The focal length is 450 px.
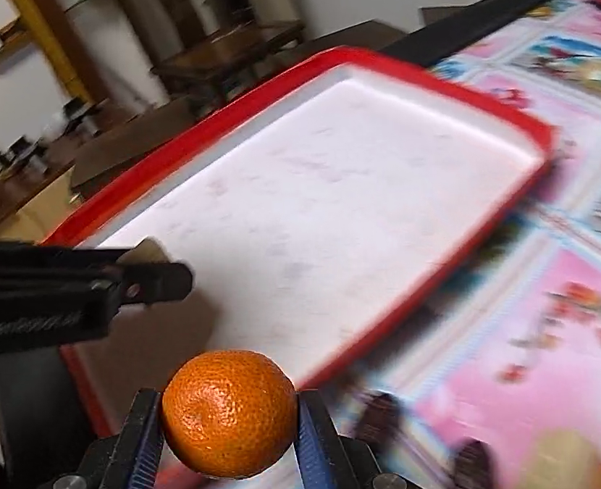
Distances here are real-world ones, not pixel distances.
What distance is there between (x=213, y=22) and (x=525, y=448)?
6.232 feet

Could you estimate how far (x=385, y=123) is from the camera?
0.328 metres

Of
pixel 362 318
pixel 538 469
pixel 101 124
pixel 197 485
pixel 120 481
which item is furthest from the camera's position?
pixel 101 124

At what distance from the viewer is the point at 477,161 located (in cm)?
27.4

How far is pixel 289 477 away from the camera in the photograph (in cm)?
16.8

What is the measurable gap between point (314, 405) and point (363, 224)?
0.160m

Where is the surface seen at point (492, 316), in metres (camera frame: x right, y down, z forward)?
(0.094, 0.032, 0.200)

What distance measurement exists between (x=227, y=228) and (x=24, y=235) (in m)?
1.509

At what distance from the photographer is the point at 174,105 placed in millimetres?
1211

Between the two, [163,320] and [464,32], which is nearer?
[163,320]

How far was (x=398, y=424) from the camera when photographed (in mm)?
171

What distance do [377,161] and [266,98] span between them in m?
0.108

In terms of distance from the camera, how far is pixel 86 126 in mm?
1566

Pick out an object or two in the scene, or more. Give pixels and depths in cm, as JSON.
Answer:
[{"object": "patterned pink tablecloth", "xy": [597, 339], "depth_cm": 17.5}]

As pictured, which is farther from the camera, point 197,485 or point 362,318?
point 362,318

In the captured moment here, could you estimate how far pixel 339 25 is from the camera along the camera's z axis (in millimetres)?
1885

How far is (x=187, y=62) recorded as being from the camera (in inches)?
56.93

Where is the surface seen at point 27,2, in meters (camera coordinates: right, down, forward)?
(-1.043, -1.027, 1.364)
